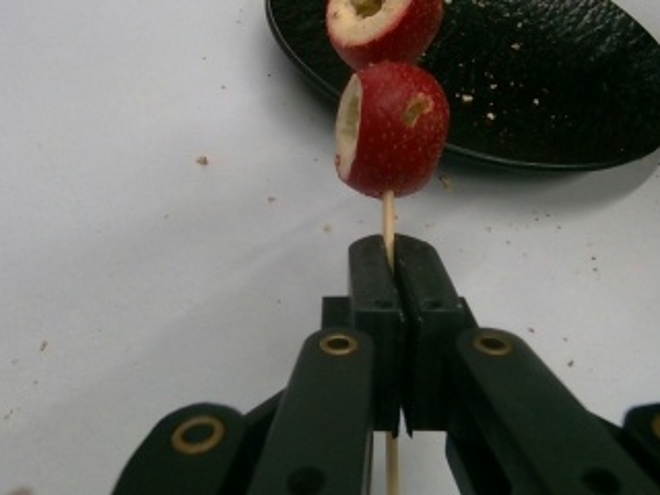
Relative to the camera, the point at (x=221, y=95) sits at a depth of 19.9 cm.
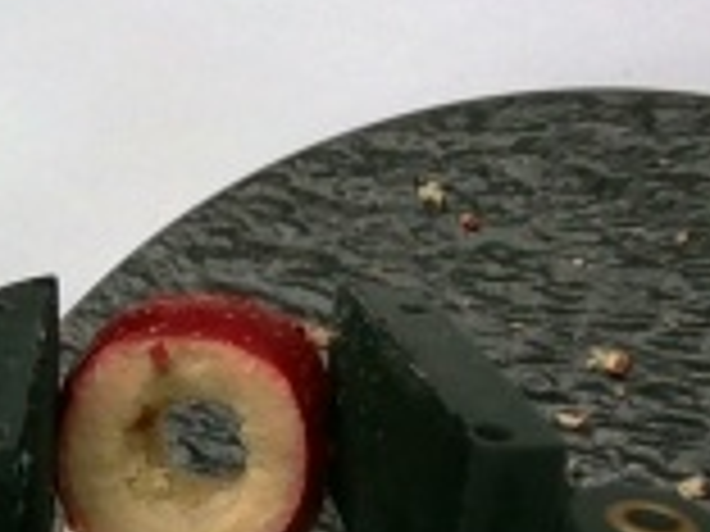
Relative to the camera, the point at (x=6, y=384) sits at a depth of 7.7 cm.
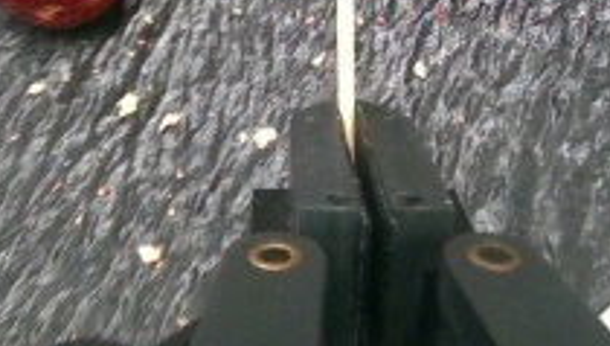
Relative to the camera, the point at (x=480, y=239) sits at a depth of 7.5 cm.
